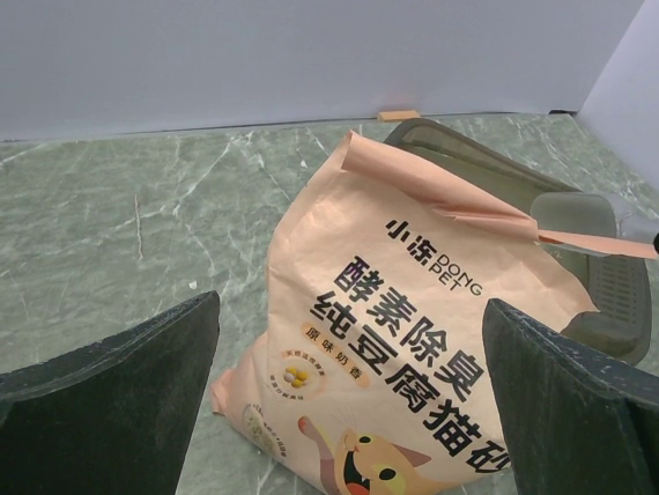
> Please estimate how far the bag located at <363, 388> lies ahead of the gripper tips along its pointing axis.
approx. 0.032 m
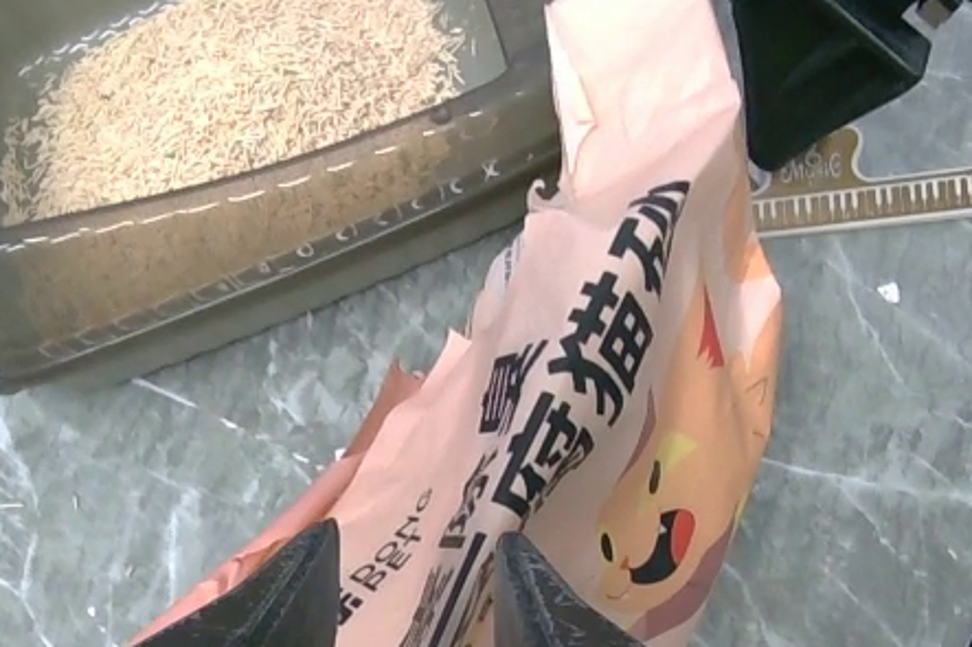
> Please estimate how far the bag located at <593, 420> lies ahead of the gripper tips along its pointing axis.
approx. 0.041 m
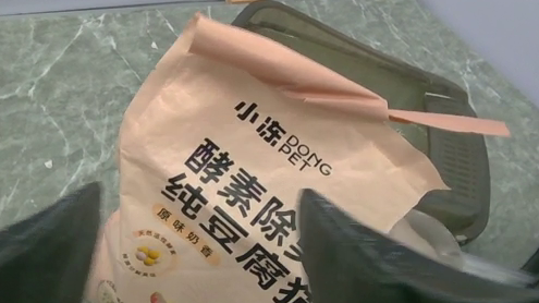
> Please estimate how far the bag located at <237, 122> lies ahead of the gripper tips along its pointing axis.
approx. 0.092 m
